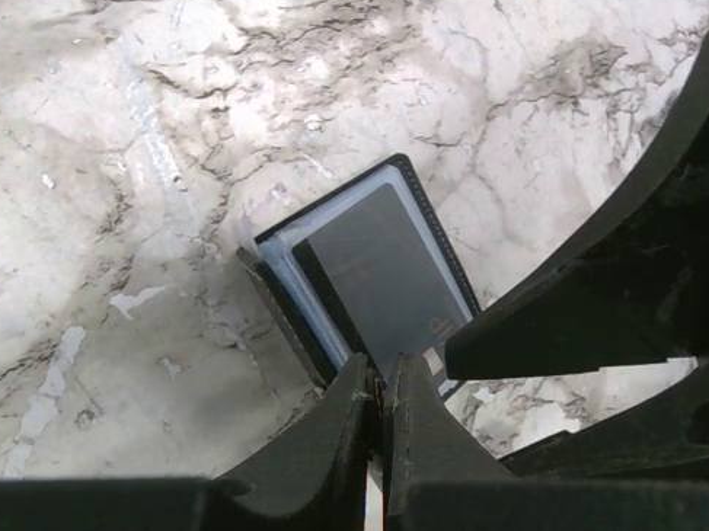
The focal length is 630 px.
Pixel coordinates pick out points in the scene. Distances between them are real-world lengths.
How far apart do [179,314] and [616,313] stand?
0.143m

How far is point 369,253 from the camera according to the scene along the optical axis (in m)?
0.252

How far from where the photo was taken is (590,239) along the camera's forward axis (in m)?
0.166

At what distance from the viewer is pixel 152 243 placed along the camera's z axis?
0.219 meters

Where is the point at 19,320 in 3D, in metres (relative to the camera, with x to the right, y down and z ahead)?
(-0.099, 0.017, 0.197)

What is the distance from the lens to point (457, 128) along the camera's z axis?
0.973ft

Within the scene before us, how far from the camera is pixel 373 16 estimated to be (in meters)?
0.277

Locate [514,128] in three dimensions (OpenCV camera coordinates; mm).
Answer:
(82, -70, 318)

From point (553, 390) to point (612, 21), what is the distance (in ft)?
0.741

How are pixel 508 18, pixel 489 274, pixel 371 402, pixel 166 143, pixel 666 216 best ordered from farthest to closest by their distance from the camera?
pixel 508 18 → pixel 489 274 → pixel 166 143 → pixel 666 216 → pixel 371 402

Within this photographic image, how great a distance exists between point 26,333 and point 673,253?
7.41 inches

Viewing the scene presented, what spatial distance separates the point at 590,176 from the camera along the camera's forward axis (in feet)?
1.138

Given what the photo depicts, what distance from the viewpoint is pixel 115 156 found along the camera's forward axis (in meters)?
0.216

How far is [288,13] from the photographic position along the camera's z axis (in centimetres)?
25.5

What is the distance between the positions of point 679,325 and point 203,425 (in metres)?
0.159

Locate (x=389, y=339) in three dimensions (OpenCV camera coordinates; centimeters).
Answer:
(1.5, 3.0, 25.3)

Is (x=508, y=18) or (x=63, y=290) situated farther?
(x=508, y=18)

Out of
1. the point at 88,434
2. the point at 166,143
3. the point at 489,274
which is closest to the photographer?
the point at 88,434

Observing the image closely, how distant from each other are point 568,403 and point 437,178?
0.460ft

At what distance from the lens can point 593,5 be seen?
0.362 m

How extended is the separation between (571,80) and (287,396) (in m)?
0.236

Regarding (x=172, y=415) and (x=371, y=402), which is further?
(x=172, y=415)

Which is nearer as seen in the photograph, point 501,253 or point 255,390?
point 255,390
